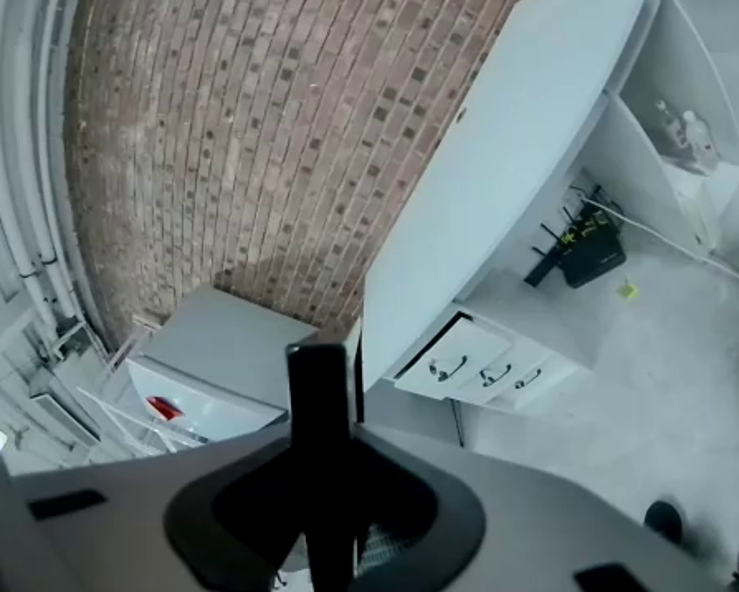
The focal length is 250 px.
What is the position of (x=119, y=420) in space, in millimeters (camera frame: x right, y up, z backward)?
(-1584, -805, -1033)

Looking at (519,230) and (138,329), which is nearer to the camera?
(519,230)

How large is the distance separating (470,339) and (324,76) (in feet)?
3.084

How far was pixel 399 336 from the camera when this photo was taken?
0.596 metres

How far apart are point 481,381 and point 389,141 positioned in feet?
2.839

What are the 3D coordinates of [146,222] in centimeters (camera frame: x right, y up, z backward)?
(-113.6, 39.8, -97.2)

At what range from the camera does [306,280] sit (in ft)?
3.887

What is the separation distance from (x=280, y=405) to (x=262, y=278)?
0.636 meters

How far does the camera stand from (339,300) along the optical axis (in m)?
1.253

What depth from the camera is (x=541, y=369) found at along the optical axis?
753 mm

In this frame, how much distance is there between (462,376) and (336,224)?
29.28 inches

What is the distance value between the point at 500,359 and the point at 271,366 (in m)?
0.850

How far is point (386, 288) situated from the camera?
2.684 ft

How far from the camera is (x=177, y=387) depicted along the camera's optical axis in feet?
2.371

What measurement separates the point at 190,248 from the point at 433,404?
4.888ft

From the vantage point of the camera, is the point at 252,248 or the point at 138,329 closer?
the point at 252,248

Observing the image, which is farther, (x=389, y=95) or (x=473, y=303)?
(x=389, y=95)

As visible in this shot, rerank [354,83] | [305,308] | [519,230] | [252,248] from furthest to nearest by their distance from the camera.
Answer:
[305,308] → [252,248] → [519,230] → [354,83]

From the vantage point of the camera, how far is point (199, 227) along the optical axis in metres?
1.007

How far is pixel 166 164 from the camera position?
0.820 m

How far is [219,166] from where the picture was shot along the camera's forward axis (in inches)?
33.57

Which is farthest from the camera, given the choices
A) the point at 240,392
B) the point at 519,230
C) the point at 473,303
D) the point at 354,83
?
the point at 519,230

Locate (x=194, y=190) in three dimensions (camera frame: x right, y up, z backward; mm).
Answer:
(-761, 478, -905)
